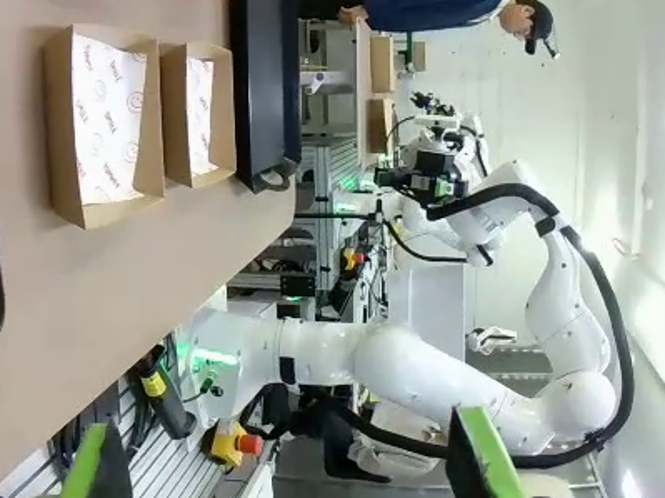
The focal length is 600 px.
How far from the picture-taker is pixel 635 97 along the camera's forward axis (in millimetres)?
3745

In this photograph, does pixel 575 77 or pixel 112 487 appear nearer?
pixel 112 487

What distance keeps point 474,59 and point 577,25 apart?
0.917 m

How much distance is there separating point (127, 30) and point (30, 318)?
0.249 metres

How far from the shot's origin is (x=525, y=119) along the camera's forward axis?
4.580m

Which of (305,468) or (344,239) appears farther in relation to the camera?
(305,468)

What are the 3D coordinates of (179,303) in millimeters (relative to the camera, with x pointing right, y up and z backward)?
(-167, -61, -643)

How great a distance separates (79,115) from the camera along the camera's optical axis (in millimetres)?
429

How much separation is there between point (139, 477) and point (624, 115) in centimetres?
421.9

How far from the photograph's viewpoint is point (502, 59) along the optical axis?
14.892 ft

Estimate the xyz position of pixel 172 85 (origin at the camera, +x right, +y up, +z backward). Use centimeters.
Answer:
(-15.6, 15.9, -56.1)

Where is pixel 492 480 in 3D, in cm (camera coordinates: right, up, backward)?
(3.0, -4.3, -10.4)

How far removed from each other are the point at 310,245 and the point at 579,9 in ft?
10.914

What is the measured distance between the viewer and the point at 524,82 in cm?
454.0

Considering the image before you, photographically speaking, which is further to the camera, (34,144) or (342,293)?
(342,293)

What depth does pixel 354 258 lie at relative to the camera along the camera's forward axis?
9.472ft

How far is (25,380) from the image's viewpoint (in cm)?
37.3

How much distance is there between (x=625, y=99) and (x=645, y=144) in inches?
22.26

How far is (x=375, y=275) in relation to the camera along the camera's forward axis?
10.030 ft

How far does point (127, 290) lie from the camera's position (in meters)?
0.523

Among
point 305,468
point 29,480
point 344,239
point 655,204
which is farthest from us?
point 305,468

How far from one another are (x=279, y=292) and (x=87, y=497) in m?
2.626

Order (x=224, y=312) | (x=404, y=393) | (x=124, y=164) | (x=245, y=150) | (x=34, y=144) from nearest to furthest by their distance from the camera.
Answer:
(x=34, y=144), (x=124, y=164), (x=245, y=150), (x=404, y=393), (x=224, y=312)
